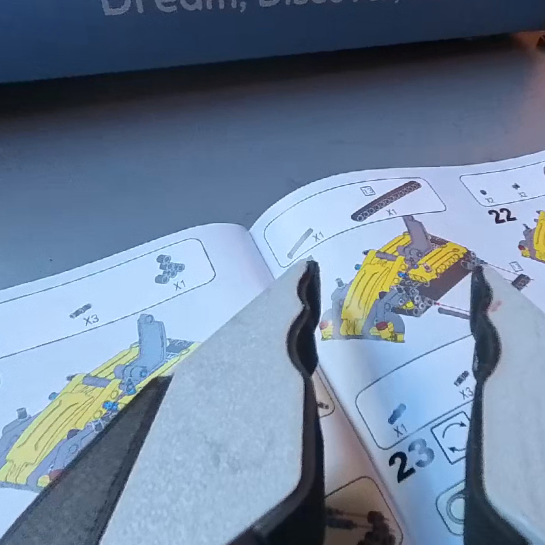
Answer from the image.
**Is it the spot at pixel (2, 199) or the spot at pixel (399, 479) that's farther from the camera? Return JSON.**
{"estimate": "spot at pixel (2, 199)"}

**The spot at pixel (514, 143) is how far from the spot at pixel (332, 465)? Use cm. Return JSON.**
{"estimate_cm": 17.9}

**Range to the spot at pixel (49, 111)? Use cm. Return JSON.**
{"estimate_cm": 23.2}

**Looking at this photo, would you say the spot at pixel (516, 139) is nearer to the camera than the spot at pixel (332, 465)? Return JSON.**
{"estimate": false}

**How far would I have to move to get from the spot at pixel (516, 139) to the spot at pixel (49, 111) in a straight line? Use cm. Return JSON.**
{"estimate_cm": 19.6}

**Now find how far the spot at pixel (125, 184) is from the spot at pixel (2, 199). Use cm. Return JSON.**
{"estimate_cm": 3.7}

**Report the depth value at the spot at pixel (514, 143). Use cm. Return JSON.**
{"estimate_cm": 23.3}

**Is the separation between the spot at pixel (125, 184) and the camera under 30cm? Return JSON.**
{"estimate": true}

